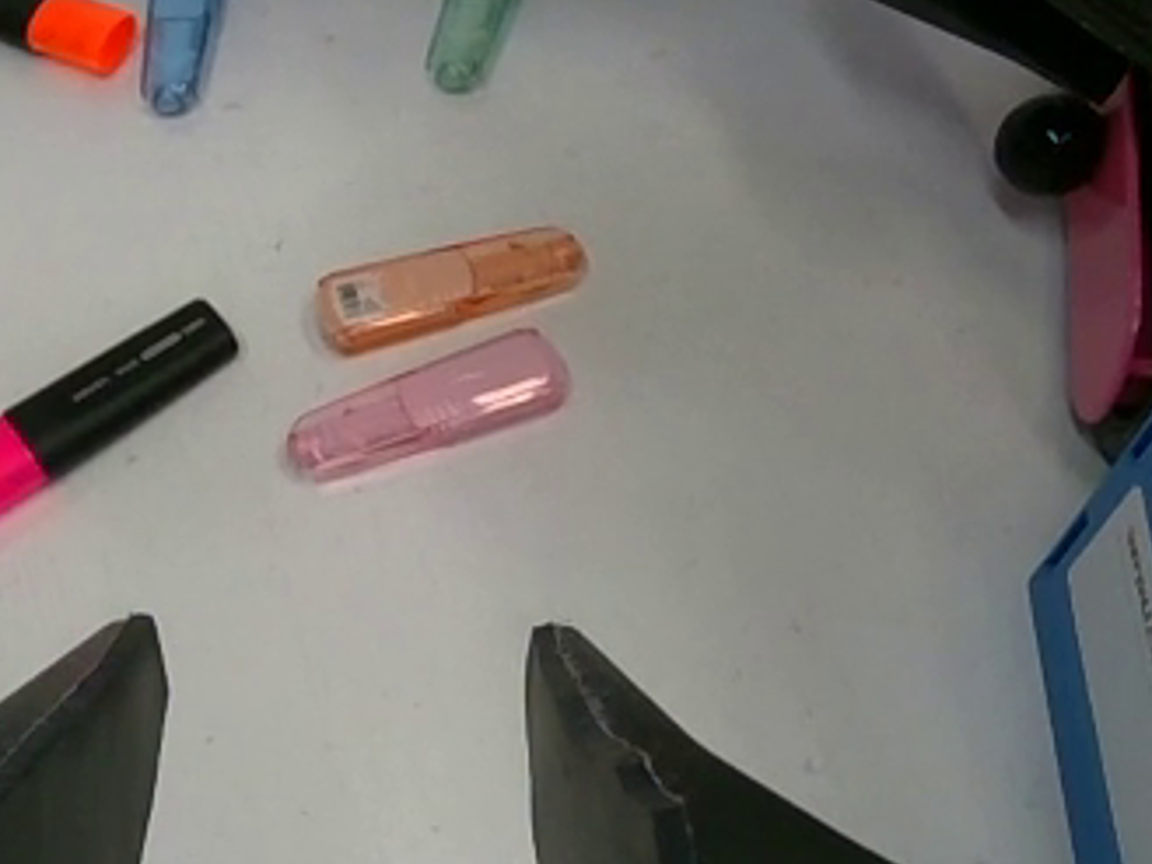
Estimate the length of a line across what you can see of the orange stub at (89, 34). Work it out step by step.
True span: about 3.8 cm
Endpoints: (31, 13), (130, 49)
Apparent span = sqrt((130 - 31)^2 + (49 - 13)^2) = 105 px
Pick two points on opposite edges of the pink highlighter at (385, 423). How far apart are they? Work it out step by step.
True span: about 8.6 cm
Endpoints: (291, 458), (560, 360)
Apparent span = sqrt((560 - 291)^2 + (458 - 360)^2) = 286 px
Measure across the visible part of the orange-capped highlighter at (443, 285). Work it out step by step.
True span: about 8.7 cm
Endpoints: (319, 319), (583, 249)
Apparent span = sqrt((583 - 319)^2 + (319 - 249)^2) = 273 px
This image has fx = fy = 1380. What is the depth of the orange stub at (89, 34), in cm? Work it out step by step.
Distance from the camera = focal length * true span / apparent span = 1380 * 3.8 / 105 = 49.9 cm
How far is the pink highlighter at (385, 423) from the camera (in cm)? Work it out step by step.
Distance from the camera = focal length * true span / apparent span = 1380 * 8.6 / 286 = 41.5 cm
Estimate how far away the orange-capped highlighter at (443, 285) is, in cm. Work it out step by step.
Distance from the camera = focal length * true span / apparent span = 1380 * 8.7 / 273 = 44.0 cm
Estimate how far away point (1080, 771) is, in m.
0.341
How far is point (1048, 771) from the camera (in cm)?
35.7
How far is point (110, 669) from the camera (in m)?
0.126
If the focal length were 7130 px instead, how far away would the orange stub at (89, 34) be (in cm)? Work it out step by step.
Distance from the camera = focal length * true span / apparent span = 7130 * 3.8 / 105 = 258.0 cm
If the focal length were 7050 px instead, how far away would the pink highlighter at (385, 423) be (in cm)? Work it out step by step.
Distance from the camera = focal length * true span / apparent span = 7050 * 8.6 / 286 = 212.0 cm
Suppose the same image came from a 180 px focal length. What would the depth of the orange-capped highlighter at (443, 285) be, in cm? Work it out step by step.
Distance from the camera = focal length * true span / apparent span = 180 * 8.7 / 273 = 5.7 cm
